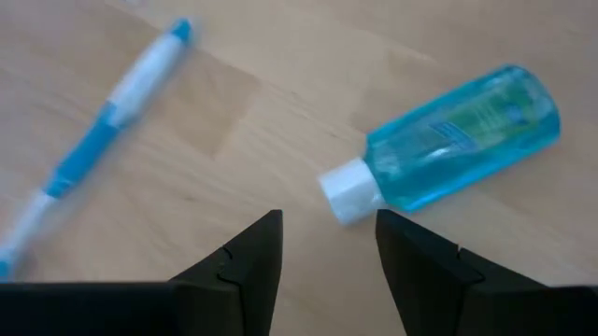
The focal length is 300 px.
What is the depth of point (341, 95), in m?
0.15
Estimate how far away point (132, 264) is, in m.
0.15
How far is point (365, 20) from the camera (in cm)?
15.7
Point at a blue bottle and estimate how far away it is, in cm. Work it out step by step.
Location: (459, 140)
Opposite edges: (330, 203), (549, 93)
Apparent size = √((549 - 330)² + (203 - 93)²) = 245 px
True size ≈ 9.6 cm
Distance from the camera = focal length · true size / apparent size = 300 · 9.6 / 245 = 11.8 cm
